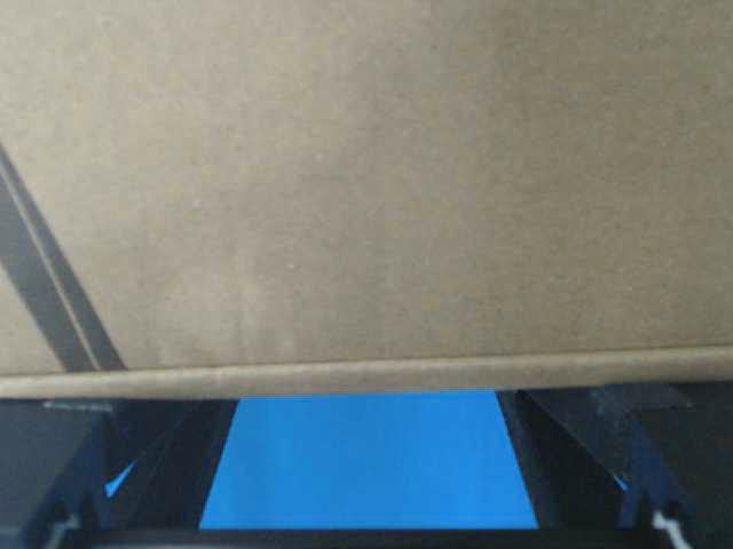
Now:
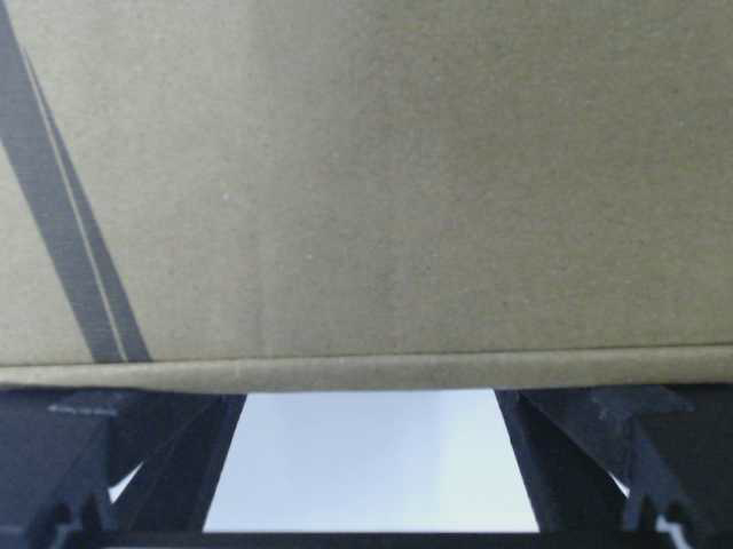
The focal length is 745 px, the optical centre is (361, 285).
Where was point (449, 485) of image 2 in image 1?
out of view
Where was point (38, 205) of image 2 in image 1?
out of view
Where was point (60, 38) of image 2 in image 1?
out of view
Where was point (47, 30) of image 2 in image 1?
out of view
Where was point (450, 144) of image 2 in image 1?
moved
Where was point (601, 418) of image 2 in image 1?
on the gripper
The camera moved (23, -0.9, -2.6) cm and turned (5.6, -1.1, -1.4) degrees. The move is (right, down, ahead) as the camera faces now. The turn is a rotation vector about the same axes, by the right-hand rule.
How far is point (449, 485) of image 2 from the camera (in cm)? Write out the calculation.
In image 1: out of view, so can't triangulate
Depth by eye ~ 33.6 cm
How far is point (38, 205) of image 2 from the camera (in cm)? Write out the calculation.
In image 1: out of view, so can't triangulate
Depth by eye ~ 8.9 cm
